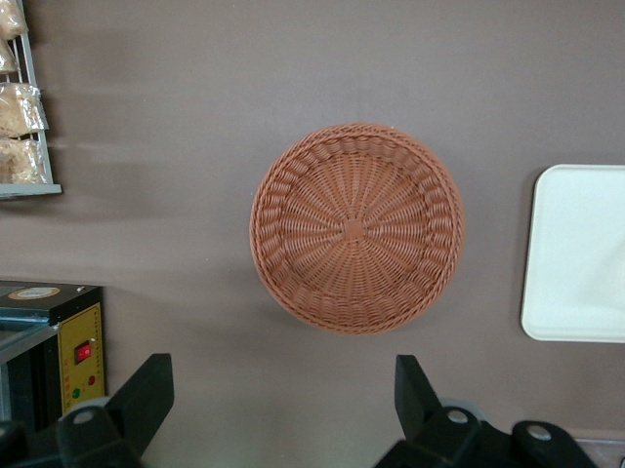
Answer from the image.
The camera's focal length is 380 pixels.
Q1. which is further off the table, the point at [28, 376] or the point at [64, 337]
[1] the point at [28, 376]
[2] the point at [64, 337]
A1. 1

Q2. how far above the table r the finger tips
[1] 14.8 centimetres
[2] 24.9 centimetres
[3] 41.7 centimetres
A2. 3

